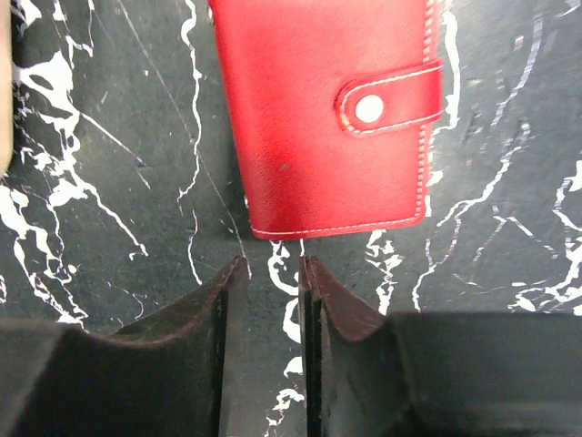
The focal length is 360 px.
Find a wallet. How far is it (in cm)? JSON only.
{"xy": [334, 86], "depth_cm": 12.9}
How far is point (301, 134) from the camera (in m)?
0.137
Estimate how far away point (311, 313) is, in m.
0.091
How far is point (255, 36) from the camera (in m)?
0.123
